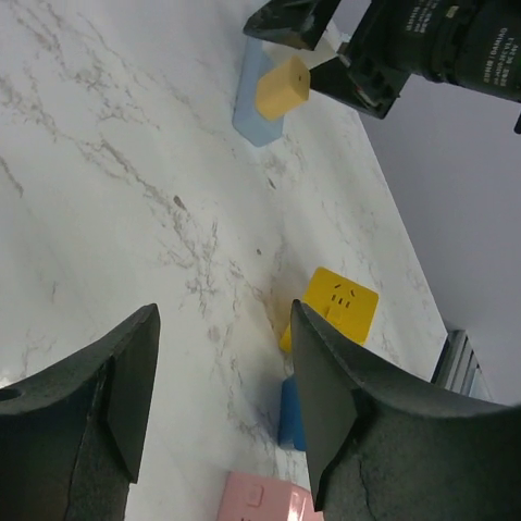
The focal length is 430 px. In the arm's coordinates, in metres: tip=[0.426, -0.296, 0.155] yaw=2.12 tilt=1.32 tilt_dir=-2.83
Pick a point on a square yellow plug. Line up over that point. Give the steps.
Square yellow plug: pixel (342, 300)
Going straight down, the gripper lands at: (60, 355)
Error right in the image ≈ 0.206 m
Error up in the image ≈ 0.058 m
Image right, in the arm's axes = (cos(yaw), sin(yaw)) = (cos(2.12), sin(2.12)) = (-0.522, 0.853)
Image up, in the arm's axes = (-sin(yaw), cos(yaw)) = (-0.853, -0.522)
Move = error right · image right + error up · image up = 0.206 · (-0.522, 0.853) + 0.058 · (-0.853, -0.522) = (-0.157, 0.145) m
Target = tip + move = (0.426, -0.296) + (-0.157, 0.145) = (0.269, -0.151) m
Length of the move = √((-0.157)² + 0.145²) = 0.214 m
Lined up before the move (within 0.02 m)? 0.214 ≥ 0.02, so no
